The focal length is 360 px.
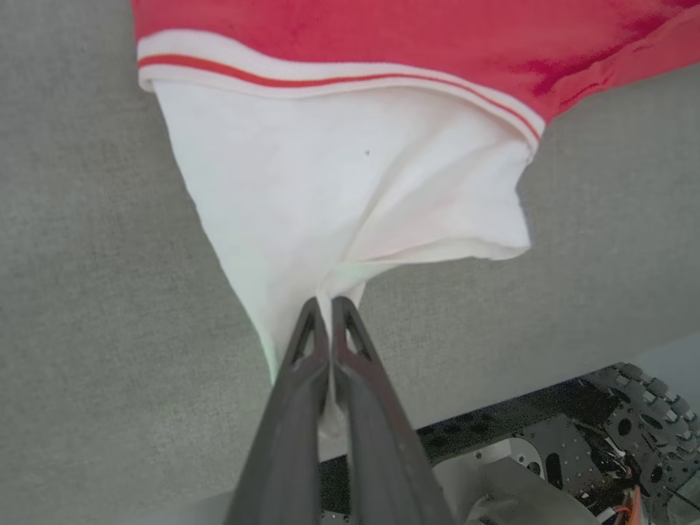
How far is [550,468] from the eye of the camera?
49.8 cm

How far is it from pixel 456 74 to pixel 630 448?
0.596 meters

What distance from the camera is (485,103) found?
0.173 meters

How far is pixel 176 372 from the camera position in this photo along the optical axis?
16.1 cm

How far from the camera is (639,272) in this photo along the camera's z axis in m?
0.220

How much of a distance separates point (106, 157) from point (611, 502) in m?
0.698

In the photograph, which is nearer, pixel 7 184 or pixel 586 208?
pixel 7 184

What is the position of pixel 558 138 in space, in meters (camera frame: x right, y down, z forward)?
(0.115, -0.069, 0.200)

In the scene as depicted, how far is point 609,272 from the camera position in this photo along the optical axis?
0.708 ft

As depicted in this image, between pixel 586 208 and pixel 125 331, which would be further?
pixel 586 208

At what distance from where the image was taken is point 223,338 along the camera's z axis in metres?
0.164

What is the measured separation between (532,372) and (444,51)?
0.183 meters

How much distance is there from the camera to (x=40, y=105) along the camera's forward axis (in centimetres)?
13.5

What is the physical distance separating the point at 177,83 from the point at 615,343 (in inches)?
10.87

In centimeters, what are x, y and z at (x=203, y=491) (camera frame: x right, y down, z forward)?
(-7.0, 10.9, 16.8)

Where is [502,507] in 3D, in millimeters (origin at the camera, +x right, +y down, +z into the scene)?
(163, 262, 392)

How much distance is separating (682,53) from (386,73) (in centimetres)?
19.5

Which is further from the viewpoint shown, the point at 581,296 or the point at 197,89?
the point at 581,296

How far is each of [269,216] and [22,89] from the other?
0.113 m

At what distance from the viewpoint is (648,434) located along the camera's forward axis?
517 mm

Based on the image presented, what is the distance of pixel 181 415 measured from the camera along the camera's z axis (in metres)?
0.165
